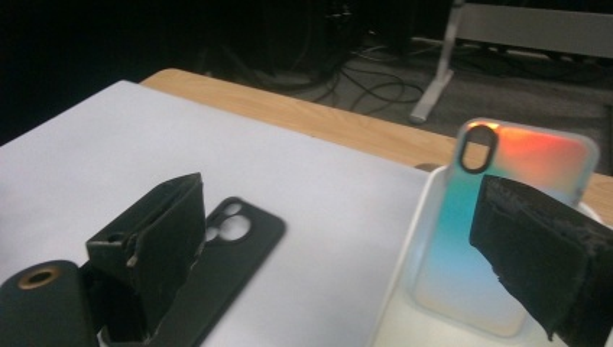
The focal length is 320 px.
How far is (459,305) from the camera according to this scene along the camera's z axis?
0.230 metres

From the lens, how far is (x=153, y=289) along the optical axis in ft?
0.221

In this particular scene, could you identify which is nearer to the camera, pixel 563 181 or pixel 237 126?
pixel 563 181

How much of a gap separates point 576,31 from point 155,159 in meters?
1.599

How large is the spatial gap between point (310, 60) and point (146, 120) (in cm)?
125.3

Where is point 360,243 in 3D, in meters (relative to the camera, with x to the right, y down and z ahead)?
(0.051, 0.066, 0.291)

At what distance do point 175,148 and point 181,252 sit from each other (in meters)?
0.366

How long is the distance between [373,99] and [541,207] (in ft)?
5.241

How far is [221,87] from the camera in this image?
55.6cm

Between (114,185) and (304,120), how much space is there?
26.2cm

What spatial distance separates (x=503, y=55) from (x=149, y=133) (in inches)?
78.46

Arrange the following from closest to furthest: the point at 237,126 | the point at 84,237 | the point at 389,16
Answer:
the point at 84,237
the point at 237,126
the point at 389,16

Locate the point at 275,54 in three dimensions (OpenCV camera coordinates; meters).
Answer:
(-0.151, -0.587, 1.556)

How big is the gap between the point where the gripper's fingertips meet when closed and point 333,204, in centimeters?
21.5

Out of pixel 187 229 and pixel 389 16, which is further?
pixel 389 16

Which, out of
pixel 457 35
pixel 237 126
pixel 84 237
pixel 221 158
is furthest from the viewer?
pixel 457 35

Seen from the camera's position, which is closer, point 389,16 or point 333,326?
point 333,326

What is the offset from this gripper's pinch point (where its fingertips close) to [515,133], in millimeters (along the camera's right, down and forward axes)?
(120, -30, 79)

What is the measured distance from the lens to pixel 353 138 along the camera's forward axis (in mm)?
433

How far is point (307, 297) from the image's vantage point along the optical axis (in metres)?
0.259

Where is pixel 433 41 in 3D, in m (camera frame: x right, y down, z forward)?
(0.773, -0.799, 1.899)

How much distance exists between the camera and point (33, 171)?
1.321ft

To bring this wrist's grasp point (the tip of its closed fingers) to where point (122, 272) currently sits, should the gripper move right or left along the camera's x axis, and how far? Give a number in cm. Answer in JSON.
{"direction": "left", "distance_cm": 4.4}

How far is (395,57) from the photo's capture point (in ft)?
6.149

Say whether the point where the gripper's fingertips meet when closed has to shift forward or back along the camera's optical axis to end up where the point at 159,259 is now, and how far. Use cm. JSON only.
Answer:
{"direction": "back", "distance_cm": 4.3}

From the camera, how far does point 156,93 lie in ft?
1.707

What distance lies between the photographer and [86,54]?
3.489 feet
